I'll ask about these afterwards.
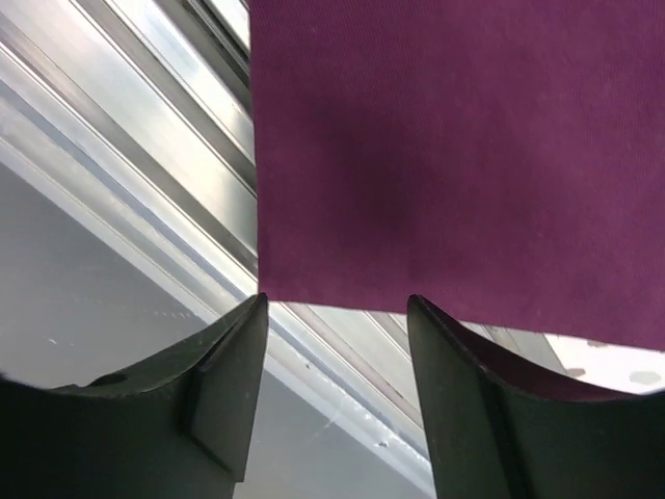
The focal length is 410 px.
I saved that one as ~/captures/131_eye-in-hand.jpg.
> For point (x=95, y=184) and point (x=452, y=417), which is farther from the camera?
point (x=95, y=184)
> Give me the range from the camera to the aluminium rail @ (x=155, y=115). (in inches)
5.1 inches
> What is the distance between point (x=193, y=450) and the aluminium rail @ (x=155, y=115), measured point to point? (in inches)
4.0 inches
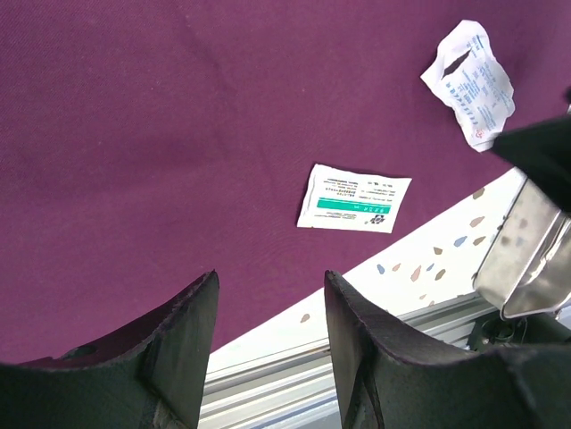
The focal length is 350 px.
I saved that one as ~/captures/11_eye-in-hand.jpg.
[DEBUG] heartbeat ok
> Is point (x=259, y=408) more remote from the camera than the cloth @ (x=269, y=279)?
yes
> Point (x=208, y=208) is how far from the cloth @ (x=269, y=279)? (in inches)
3.1 inches
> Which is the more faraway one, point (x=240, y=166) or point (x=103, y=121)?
point (x=240, y=166)
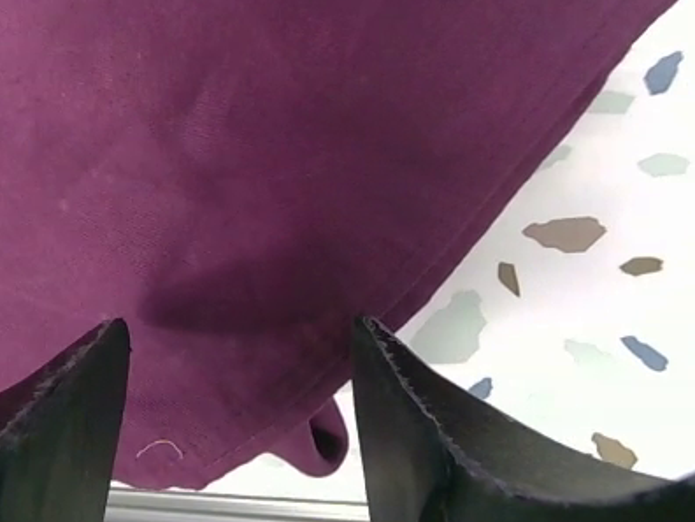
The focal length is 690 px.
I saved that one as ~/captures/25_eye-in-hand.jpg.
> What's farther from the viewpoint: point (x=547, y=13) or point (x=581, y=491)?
point (x=547, y=13)
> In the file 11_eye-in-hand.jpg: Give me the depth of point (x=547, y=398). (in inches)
1.2 inches
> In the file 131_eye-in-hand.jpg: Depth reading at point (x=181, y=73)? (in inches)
4.7 inches
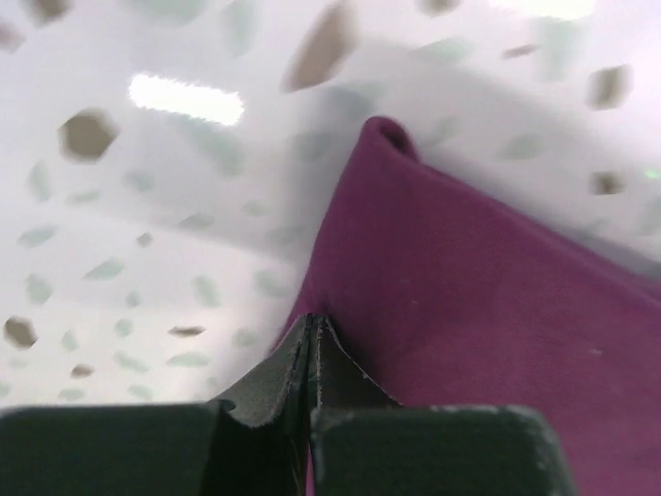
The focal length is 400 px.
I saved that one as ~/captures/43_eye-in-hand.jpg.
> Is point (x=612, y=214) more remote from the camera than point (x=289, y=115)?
yes
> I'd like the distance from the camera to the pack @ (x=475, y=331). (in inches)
6.4 inches
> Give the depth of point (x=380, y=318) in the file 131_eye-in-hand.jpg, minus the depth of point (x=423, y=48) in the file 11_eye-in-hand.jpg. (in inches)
-2.1 inches
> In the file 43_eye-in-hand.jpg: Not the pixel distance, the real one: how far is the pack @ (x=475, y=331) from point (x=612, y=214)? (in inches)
2.8 inches
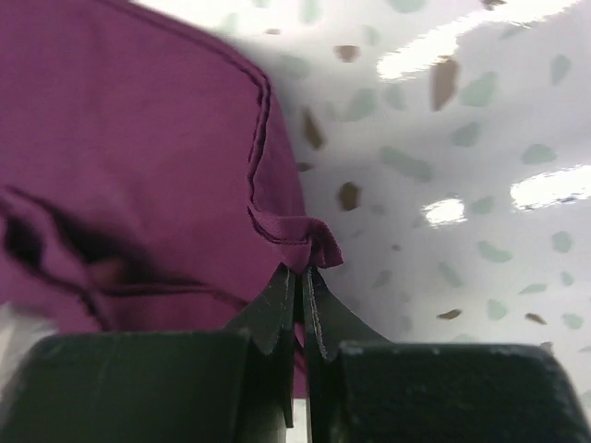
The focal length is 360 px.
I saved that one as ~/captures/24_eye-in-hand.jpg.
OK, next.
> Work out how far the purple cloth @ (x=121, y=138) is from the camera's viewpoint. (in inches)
10.6 inches
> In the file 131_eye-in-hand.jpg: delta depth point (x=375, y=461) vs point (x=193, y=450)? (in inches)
7.7 inches
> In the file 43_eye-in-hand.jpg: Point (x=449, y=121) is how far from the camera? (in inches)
5.1 inches
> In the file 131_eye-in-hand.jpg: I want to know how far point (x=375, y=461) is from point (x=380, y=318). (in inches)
5.7 inches
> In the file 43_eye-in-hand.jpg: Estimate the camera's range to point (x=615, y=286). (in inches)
6.2 inches
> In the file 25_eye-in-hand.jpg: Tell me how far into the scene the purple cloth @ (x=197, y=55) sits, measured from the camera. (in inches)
4.9 inches
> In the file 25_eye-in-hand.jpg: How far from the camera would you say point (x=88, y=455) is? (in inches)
4.3 inches
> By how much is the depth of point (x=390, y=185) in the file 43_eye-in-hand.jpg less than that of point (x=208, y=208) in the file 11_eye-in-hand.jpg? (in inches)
3.4 inches
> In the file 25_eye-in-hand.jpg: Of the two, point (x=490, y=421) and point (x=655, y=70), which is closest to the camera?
point (x=490, y=421)
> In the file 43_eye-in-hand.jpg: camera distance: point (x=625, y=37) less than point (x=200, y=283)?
yes
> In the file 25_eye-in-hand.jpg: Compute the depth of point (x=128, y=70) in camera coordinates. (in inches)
4.9 inches
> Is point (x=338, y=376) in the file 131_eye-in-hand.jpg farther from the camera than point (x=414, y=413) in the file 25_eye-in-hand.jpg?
yes
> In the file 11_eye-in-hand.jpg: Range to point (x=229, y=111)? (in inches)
7.8 inches
